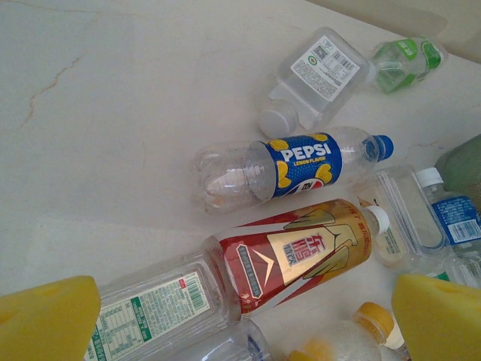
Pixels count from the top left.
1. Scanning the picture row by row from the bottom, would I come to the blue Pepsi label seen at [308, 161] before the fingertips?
No
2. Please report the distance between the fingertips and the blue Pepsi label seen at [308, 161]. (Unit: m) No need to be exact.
0.20 m
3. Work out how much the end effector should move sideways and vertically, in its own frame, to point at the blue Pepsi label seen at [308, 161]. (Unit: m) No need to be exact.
Right 0.06 m, then down 0.03 m
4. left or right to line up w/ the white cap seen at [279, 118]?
Right
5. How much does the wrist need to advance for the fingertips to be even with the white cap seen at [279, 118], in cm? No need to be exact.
23 cm
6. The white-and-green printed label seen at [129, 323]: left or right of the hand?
Left
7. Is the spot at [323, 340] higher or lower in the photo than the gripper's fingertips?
Lower
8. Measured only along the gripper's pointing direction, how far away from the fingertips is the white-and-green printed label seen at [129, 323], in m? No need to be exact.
0.05 m
